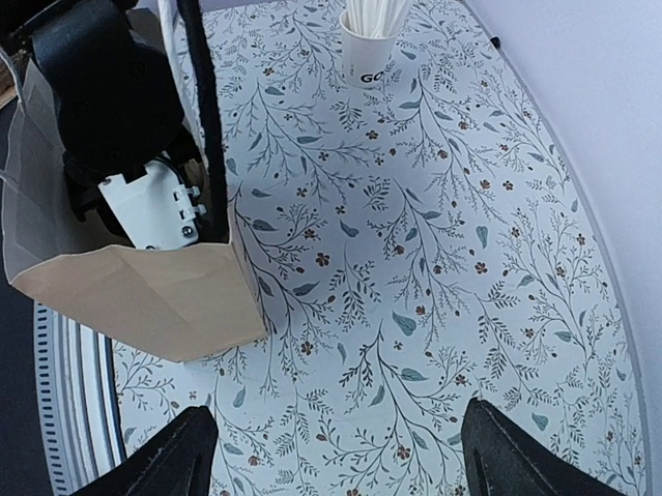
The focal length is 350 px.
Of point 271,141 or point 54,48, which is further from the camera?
point 271,141

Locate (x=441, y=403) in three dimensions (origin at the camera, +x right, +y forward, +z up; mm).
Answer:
(126, 363, -177)

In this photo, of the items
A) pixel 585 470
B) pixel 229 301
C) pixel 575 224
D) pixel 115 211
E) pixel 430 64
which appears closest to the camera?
pixel 115 211

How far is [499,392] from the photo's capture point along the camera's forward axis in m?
0.367

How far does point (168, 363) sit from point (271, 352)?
12.4 centimetres

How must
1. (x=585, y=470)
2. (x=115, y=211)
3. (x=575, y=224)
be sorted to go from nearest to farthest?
1. (x=115, y=211)
2. (x=585, y=470)
3. (x=575, y=224)

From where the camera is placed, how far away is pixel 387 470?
0.334 metres

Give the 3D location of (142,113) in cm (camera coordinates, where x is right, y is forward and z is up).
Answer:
(-7.7, 12.2, 5.5)

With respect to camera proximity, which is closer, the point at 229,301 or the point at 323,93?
the point at 229,301

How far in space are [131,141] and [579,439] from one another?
1.832ft

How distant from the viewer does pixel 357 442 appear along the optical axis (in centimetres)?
34.5

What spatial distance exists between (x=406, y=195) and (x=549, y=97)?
36.3cm

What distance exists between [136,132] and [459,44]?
659mm

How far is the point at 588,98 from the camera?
1.388 feet

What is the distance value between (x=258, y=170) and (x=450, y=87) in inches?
13.69

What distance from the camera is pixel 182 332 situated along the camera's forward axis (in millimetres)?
262

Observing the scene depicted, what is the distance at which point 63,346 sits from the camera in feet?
1.164

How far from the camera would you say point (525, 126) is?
51.1 centimetres

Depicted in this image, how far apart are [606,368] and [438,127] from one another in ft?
1.436

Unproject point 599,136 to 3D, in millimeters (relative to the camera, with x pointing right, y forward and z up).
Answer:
(420, 423, 174)

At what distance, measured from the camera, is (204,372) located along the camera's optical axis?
0.363 m

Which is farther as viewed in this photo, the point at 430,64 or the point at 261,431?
the point at 430,64

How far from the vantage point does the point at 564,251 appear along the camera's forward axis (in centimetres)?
43.5
